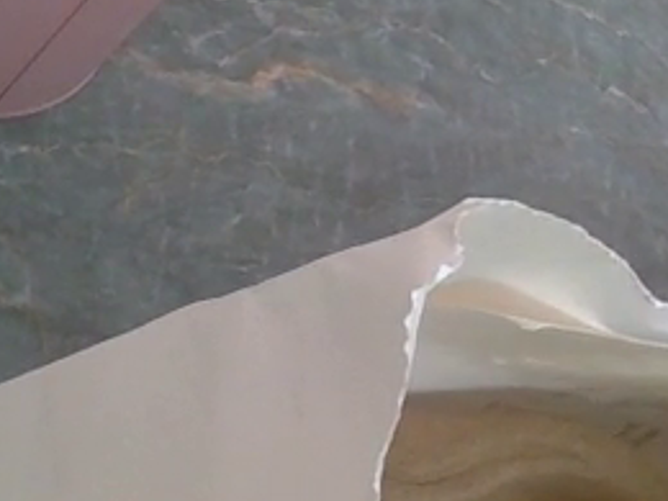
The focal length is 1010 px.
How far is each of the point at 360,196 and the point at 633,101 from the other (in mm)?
205

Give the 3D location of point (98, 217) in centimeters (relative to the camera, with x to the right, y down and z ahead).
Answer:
(-8.4, -1.1, 37.3)

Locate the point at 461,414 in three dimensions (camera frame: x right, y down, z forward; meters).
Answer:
(0.022, 0.028, 0.170)

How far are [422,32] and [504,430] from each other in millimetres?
340

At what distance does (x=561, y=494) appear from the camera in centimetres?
17.1

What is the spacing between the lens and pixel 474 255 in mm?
111

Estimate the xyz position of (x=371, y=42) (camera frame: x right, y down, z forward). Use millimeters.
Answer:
(17, -91, 464)

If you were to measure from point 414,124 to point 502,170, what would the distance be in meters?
0.054

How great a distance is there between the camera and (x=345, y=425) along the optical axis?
0.370ft

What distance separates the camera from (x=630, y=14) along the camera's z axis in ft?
1.902

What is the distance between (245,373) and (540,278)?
42mm

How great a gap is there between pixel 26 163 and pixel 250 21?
0.385ft

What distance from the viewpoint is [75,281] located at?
1.188 ft

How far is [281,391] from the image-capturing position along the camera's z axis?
12.6 centimetres

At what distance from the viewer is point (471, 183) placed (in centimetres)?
48.1

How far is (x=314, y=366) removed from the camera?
0.398 ft

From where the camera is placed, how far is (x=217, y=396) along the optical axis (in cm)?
13.8
